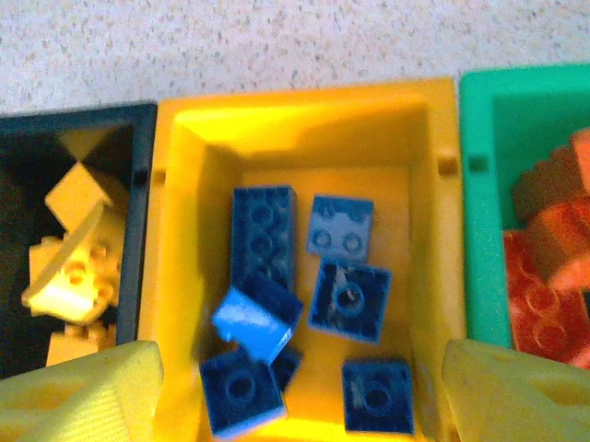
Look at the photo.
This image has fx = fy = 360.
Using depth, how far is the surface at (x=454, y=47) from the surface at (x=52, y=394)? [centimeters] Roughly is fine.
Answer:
24 cm
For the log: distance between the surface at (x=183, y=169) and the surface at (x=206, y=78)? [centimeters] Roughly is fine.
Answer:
11 cm
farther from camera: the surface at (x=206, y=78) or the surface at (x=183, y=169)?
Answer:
The surface at (x=206, y=78)
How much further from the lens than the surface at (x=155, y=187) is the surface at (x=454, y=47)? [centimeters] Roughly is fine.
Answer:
6 cm
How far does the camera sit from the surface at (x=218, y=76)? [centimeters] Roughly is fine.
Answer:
24 cm
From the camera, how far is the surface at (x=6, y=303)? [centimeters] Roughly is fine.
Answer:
20 cm
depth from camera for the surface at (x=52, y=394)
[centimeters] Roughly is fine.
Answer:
7 cm
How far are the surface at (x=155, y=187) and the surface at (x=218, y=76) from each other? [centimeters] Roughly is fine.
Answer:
12 cm
